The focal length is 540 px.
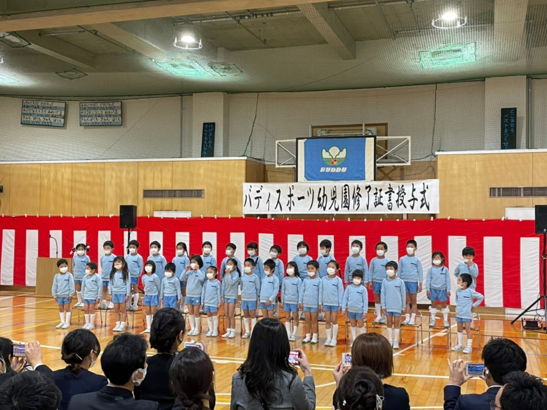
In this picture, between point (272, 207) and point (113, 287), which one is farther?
point (272, 207)

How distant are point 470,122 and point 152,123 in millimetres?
8669

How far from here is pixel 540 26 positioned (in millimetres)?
9958

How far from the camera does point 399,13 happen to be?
9.91m

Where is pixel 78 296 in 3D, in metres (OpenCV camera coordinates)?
(-4.18, 1.98, 11.71)

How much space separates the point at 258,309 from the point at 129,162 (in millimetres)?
6534

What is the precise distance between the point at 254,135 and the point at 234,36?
417cm

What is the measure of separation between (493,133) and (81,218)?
1043 centimetres

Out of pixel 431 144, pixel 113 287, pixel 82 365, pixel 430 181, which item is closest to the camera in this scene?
pixel 82 365

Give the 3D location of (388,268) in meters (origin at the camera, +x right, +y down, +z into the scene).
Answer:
(1.78, 0.99, 8.43)

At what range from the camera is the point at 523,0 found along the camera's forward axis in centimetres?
857

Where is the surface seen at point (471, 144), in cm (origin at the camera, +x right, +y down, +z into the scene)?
(495, -152, 1360)

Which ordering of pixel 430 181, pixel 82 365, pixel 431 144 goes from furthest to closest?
pixel 431 144 > pixel 430 181 > pixel 82 365

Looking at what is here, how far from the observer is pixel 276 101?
49.2 feet

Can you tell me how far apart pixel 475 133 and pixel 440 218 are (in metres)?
2.96

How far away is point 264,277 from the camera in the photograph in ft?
30.6

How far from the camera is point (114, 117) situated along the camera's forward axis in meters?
15.9

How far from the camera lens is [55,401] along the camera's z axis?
2.15 meters

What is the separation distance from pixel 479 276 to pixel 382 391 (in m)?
9.65

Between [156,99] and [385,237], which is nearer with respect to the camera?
[385,237]

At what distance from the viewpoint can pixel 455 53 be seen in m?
11.2

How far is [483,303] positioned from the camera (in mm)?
11126

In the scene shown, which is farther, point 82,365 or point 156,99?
point 156,99
